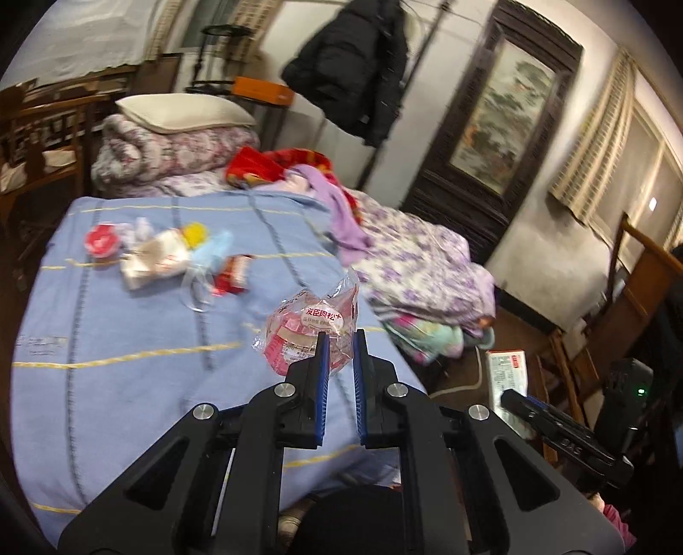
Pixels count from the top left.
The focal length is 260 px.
[INFO] the purple floral quilt at pixel column 422, row 264 distance to camera: 0.842 m
[INFO] the crumpled white bag at pixel column 153, row 258 distance to camera: 0.252 m
[INFO] the pillow at pixel column 183, row 110 distance to camera: 0.802 m
[INFO] the surface at column 280, row 330 distance to camera: 0.134 m
[INFO] the blue blanket at pixel column 128, row 341 distance to camera: 0.199 m
[INFO] the red packet at pixel column 232, row 275 distance to camera: 0.305 m
